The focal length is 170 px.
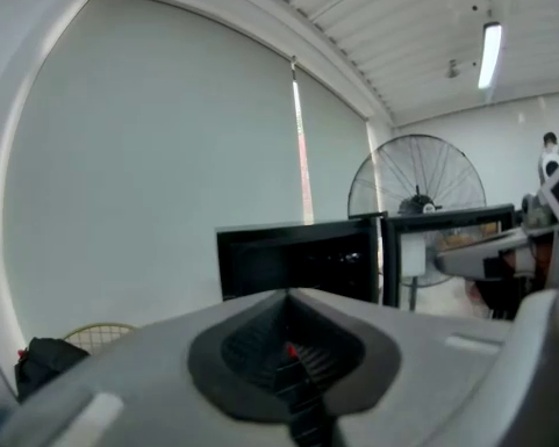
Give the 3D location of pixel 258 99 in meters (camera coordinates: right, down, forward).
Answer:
(-0.151, -0.876, 1.056)

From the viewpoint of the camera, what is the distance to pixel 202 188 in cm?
84.9

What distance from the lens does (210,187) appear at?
0.875 m

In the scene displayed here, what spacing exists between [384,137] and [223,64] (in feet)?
8.631

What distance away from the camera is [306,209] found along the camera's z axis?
1.340 meters

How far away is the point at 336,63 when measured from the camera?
1.531m

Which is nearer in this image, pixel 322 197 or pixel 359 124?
pixel 322 197

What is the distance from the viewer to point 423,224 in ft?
1.153

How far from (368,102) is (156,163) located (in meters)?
2.840

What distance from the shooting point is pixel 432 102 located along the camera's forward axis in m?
1.987

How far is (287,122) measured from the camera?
122.9 centimetres

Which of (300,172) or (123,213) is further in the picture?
(300,172)

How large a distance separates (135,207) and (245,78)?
1.092m

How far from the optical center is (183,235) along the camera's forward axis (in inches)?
31.15

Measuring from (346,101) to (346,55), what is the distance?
617mm

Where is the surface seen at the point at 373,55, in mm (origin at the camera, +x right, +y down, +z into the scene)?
(1193, -2085, 1455)

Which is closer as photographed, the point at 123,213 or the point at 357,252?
the point at 357,252

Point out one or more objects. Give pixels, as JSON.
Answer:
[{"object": "fridge", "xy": [296, 257]}]
